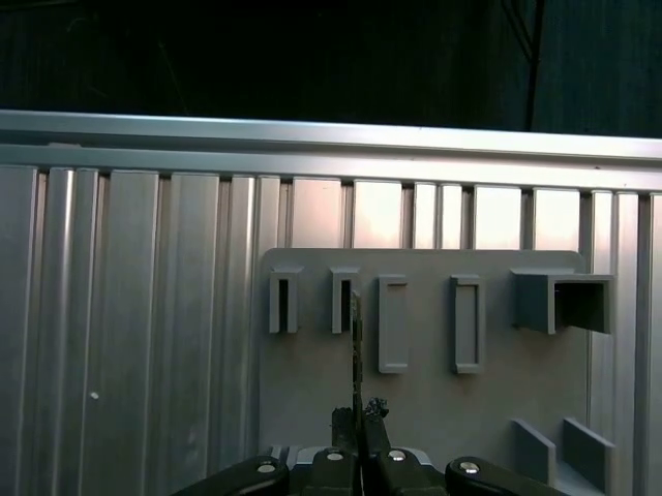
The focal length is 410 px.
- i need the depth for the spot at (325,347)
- 0.256 metres.
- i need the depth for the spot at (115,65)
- 1.083 metres.
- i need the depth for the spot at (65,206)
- 0.261 metres.
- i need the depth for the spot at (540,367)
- 0.259 metres.
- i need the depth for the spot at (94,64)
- 1.082 metres.
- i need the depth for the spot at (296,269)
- 0.251 metres.
